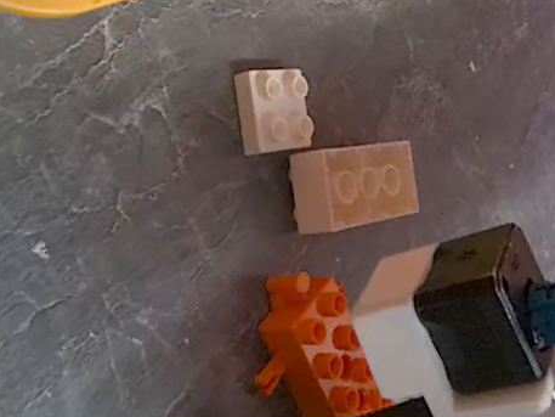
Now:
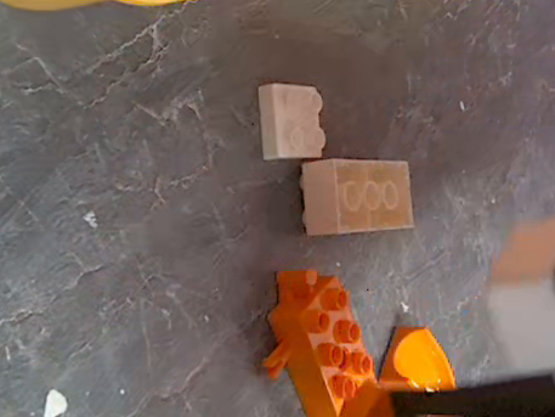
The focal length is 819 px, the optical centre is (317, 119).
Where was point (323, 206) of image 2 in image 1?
[315, 201]
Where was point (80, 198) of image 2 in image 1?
[27, 228]
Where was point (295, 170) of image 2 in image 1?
[282, 164]
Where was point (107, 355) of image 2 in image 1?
[70, 399]
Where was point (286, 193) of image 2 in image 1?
[273, 190]
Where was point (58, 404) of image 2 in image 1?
out of view
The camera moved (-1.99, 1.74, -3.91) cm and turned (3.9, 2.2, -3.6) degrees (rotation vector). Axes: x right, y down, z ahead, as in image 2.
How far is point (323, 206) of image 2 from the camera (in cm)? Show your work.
Match in image 1: (315, 201)
Lens distortion: small, but non-square pixels can throw off triangulation
Estimated depth ≈ 37.7 cm
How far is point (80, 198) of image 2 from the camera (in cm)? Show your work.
Match in image 1: (27, 228)
Lens distortion: small, but non-square pixels can throw off triangulation
Estimated depth ≈ 29.2 cm
